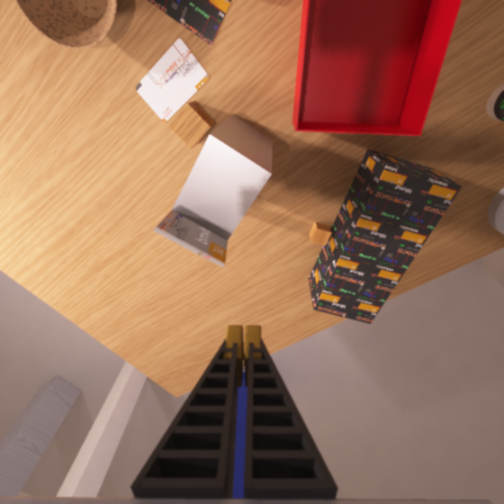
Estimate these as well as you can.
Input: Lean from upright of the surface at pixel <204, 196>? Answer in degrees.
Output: 90°
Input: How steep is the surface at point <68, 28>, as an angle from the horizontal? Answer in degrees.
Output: 57°
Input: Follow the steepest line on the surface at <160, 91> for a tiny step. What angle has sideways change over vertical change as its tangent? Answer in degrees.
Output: 90°
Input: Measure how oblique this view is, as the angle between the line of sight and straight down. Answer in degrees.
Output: 31°
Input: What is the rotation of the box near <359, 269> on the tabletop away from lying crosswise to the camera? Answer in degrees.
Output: 75°
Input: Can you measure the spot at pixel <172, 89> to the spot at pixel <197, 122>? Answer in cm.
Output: 6 centimetres
